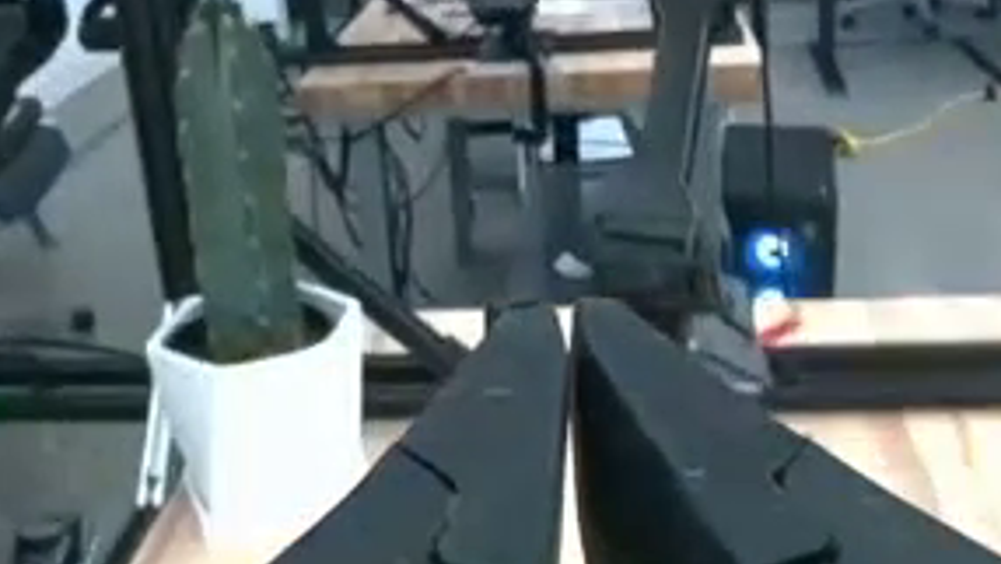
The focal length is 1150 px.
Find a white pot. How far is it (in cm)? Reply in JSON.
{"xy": [267, 415], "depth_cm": 73.0}
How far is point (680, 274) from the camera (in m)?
0.83
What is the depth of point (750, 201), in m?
2.28
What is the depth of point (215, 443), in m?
0.74
